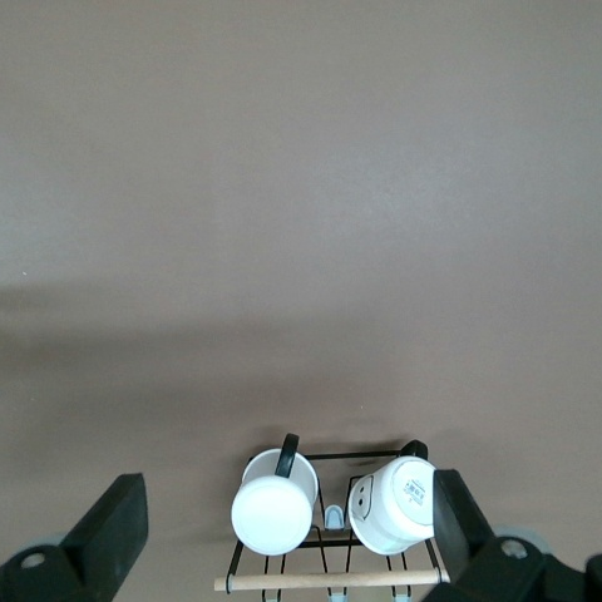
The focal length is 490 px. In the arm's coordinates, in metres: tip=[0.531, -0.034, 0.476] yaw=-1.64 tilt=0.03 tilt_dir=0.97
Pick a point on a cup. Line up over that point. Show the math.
Cup: at (276, 496)
Spot straight below the gripper: (321, 312)
Gap right in the image ≈ -0.047 m
Gap up in the image ≈ -0.177 m
Image right, in the arm's axes = (cos(yaw), sin(yaw)) = (cos(-1.64), sin(-1.64)) = (-0.069, -0.998)
Image up, in the arm's axes = (-sin(yaw), cos(yaw)) = (0.998, -0.069)
Move = gap right * image right + gap up * image up = -0.047 * (-0.069, -0.998) + (-0.177) * (0.998, -0.069) = (-0.173, 0.059) m
Goal = tip + move = (0.531, -0.034) + (-0.173, 0.059) = (0.358, 0.025) m
Distance to move = sqrt((-0.173)^2 + 0.059^2) = 0.183 m
Lined up already (within 0.02 m)? 0.183 >= 0.02, so no
